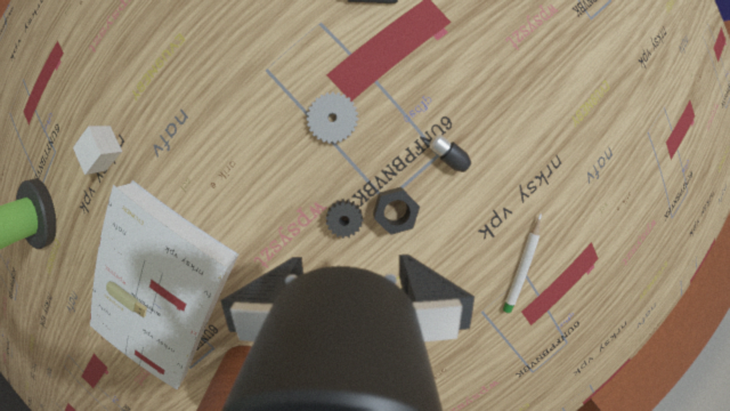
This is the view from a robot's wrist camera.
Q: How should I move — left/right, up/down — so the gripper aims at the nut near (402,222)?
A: Adjust 38 millimetres to the right and 1 millimetre up.
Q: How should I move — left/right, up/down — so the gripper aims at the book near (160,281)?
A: Adjust 175 millimetres to the left and 48 millimetres down.
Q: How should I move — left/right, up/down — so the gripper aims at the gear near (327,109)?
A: Adjust 20 millimetres to the left and 90 millimetres up.
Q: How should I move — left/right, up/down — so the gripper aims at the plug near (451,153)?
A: Adjust 74 millimetres to the right and 57 millimetres up.
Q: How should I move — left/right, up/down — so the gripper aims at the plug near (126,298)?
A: Adjust 219 millimetres to the left and 66 millimetres down.
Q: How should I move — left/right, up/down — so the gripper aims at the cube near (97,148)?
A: Adjust 229 millimetres to the left and 74 millimetres up.
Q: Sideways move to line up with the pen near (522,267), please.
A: 159 millimetres to the right, more or less.
